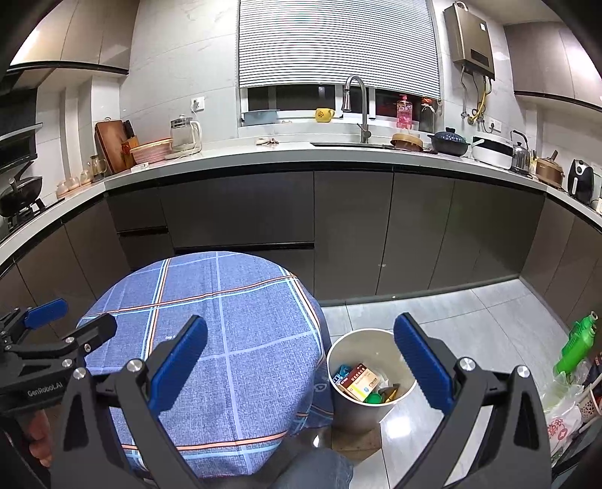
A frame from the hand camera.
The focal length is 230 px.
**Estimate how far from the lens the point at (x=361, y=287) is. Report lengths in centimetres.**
115.6 cm

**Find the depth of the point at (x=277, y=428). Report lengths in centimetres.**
22.9 cm

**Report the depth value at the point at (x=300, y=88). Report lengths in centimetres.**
124.6 cm

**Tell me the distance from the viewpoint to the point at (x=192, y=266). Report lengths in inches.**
22.0 in

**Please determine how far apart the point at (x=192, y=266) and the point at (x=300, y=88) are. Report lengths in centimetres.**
132.7 cm

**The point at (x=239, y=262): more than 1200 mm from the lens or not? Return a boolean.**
False

